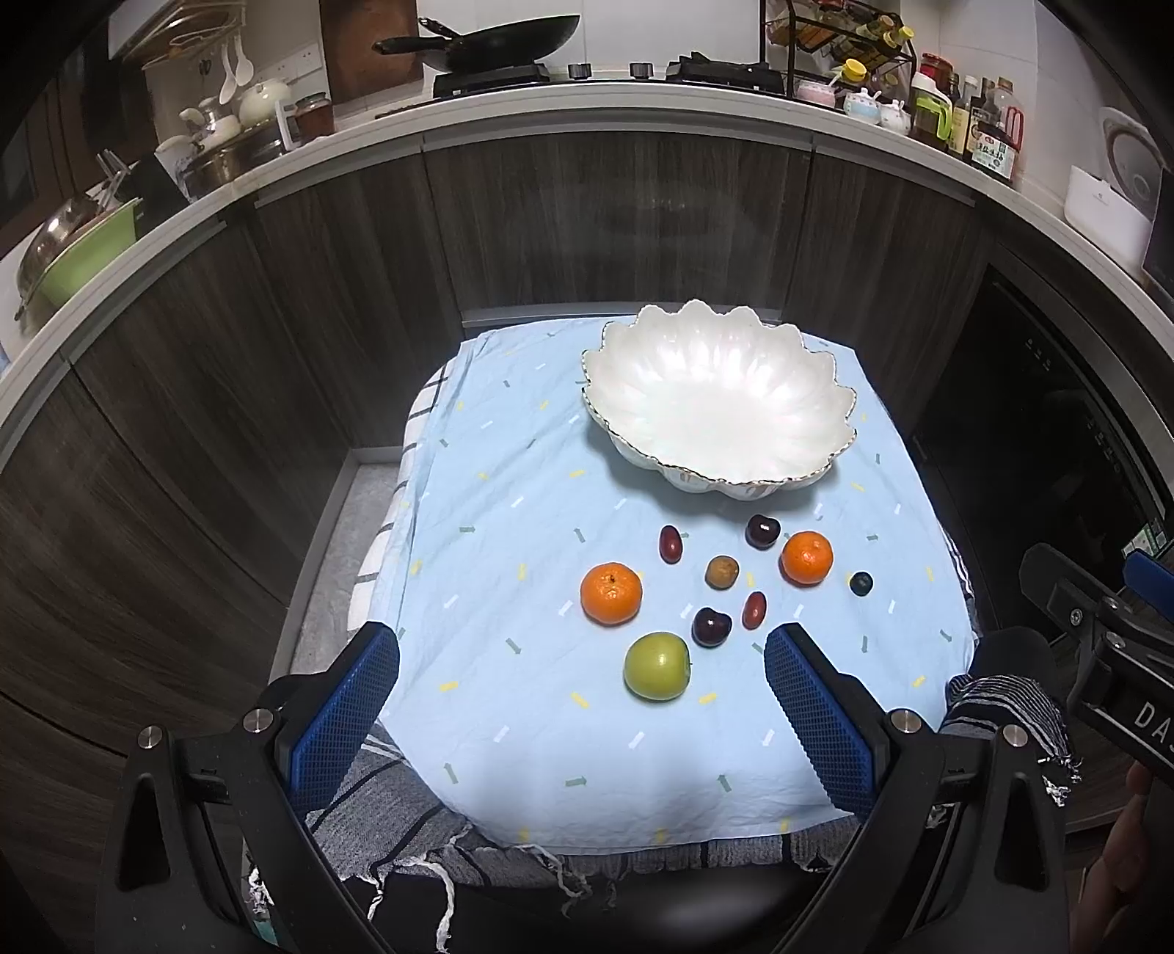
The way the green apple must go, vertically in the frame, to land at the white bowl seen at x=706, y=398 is up.
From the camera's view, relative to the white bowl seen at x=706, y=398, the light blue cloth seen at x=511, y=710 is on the left.
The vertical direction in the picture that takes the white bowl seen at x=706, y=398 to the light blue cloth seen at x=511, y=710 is down.
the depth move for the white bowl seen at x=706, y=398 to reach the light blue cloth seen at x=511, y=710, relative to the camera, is closer
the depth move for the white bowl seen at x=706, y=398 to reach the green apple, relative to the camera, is closer
